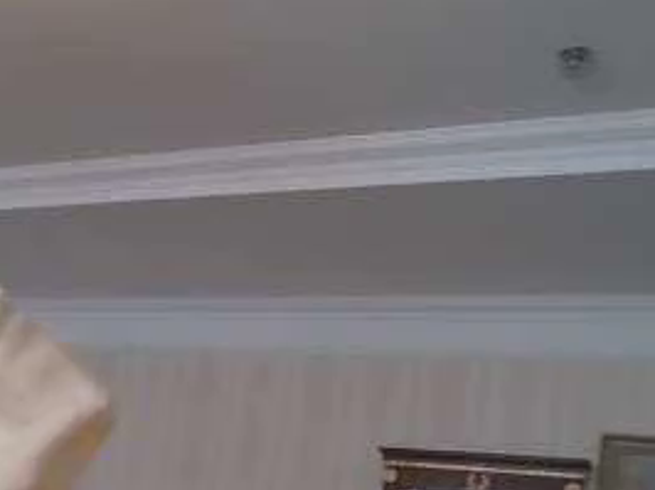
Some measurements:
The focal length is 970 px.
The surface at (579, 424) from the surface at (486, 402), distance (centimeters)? My estimate is 34.4 centimeters.
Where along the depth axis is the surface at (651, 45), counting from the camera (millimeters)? It's about 2490 millimeters away.
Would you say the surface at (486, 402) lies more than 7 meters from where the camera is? Nope.
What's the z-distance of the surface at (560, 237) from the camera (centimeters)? Roughly 320.4 centimeters.
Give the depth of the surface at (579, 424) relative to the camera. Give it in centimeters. I'd say 350.2 centimeters.
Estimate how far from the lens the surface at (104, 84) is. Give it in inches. Close to 115.0 inches.
